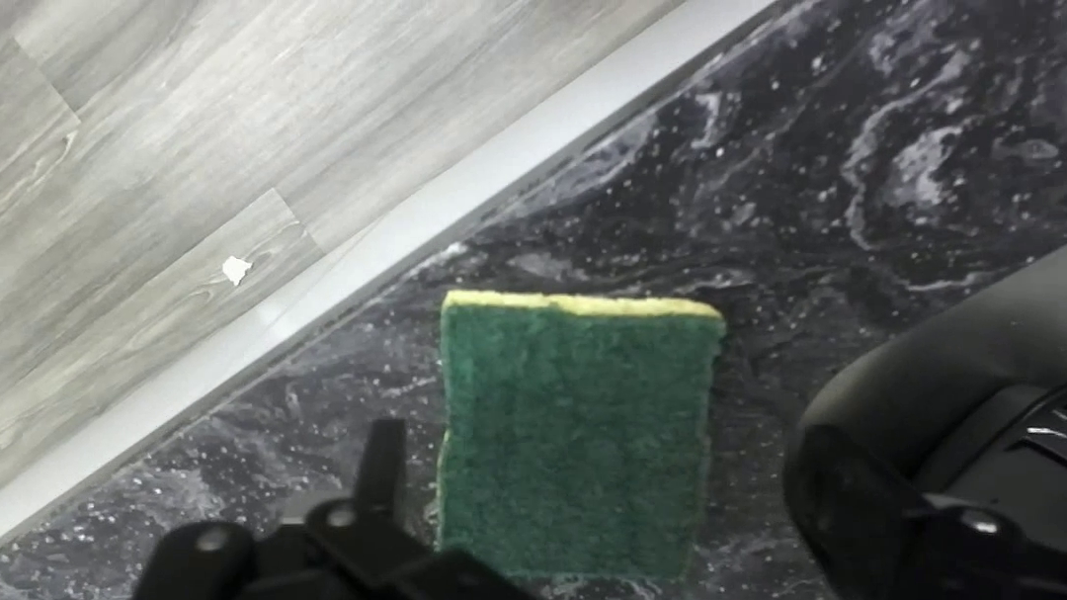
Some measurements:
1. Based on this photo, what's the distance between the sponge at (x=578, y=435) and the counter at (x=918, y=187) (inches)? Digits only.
4.1
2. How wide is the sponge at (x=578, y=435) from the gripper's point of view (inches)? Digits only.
2.7
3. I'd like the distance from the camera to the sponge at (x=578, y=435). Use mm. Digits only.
185
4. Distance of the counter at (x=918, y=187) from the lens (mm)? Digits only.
178
